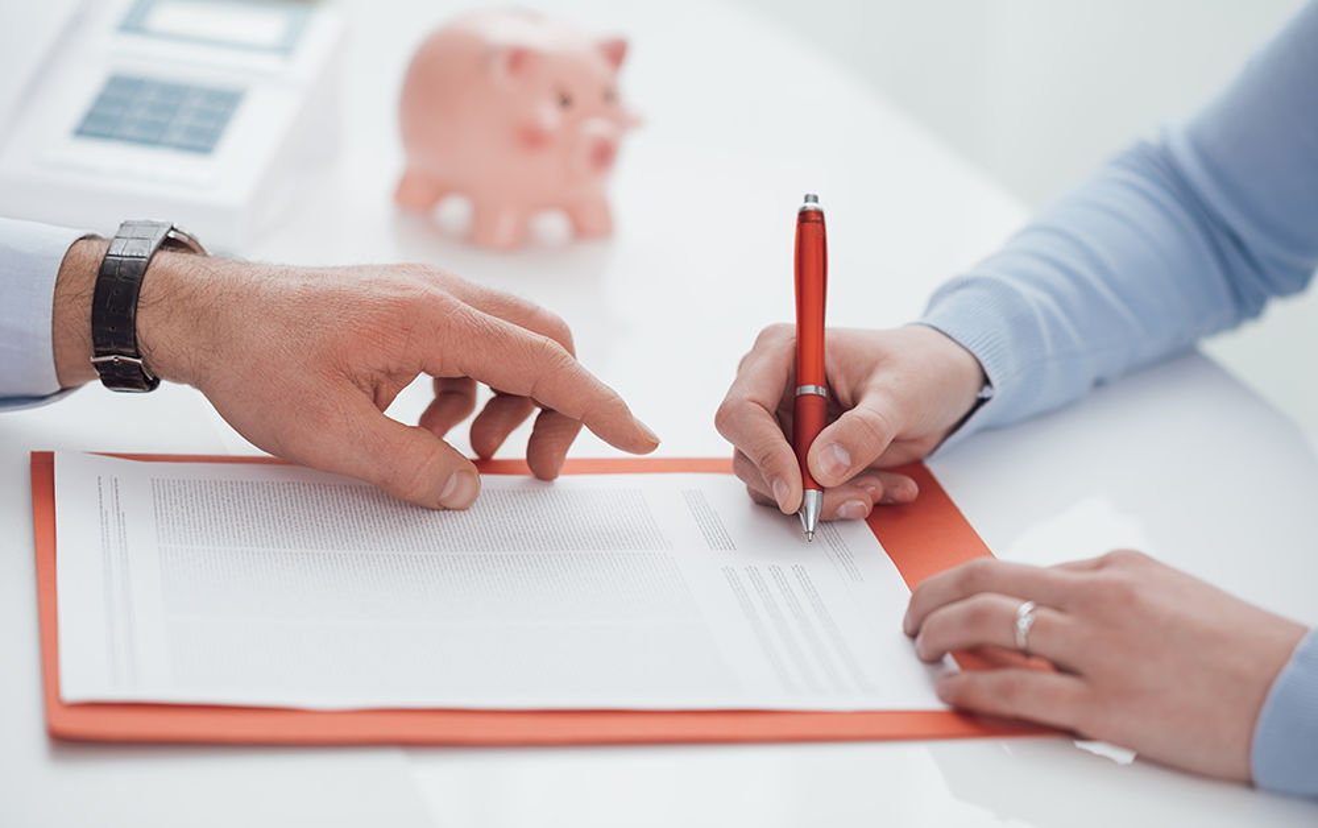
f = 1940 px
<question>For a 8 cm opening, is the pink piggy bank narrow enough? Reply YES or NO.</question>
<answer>NO.</answer>
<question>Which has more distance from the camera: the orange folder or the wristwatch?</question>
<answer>The wristwatch is more distant.</answer>
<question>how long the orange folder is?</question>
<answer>I'd put the orange folder at 29.8 cm.</answer>
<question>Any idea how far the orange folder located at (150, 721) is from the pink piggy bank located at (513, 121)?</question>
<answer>I get 40.6 cm.</answer>
